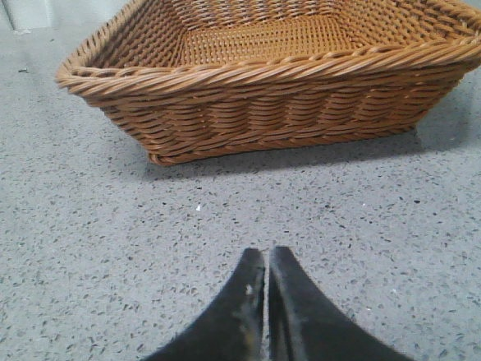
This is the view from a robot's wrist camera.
Q1. Compute the distance from the fingertips to the brown wicker basket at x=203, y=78. (in inches) Leave out the unit.
A1. 4.5

